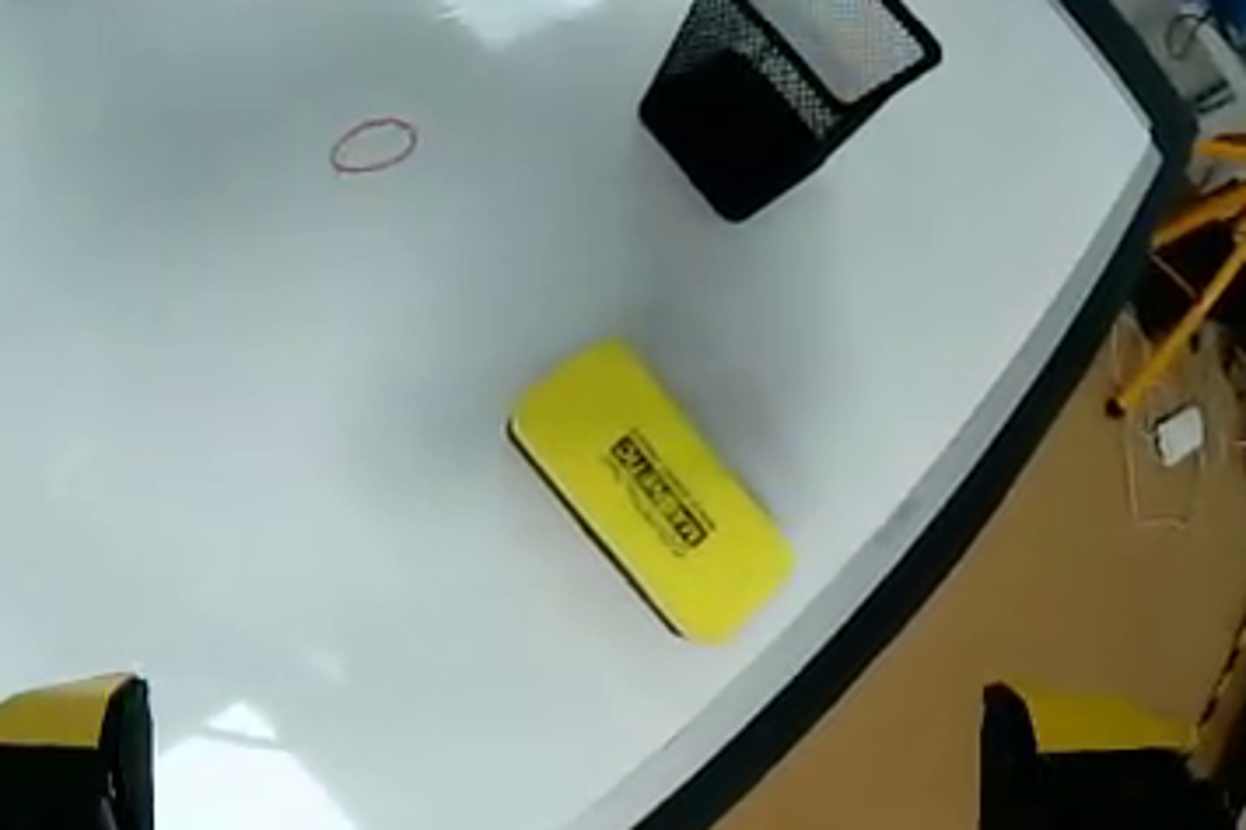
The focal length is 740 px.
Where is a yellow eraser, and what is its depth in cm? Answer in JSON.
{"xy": [600, 429], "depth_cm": 25.1}
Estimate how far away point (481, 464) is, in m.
0.266
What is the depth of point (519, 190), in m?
0.296
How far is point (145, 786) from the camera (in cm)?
7.7
